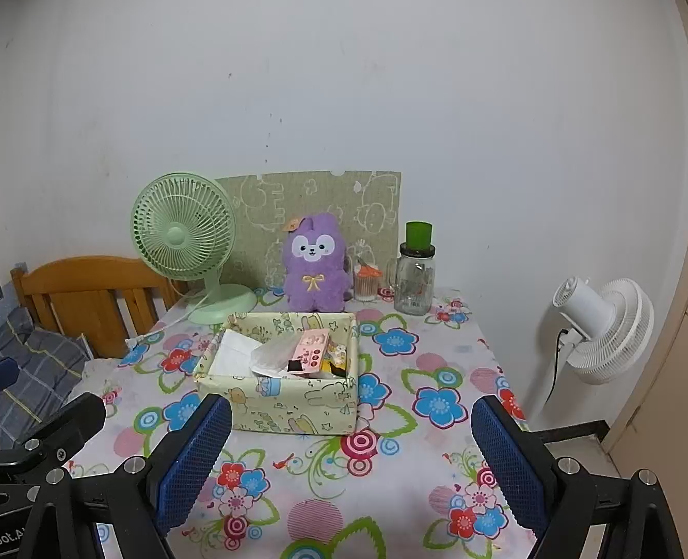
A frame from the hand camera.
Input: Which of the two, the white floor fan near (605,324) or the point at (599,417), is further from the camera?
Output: the point at (599,417)
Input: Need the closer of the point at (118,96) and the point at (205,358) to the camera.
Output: the point at (205,358)
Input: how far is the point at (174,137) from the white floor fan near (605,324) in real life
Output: approximately 115.0 centimetres
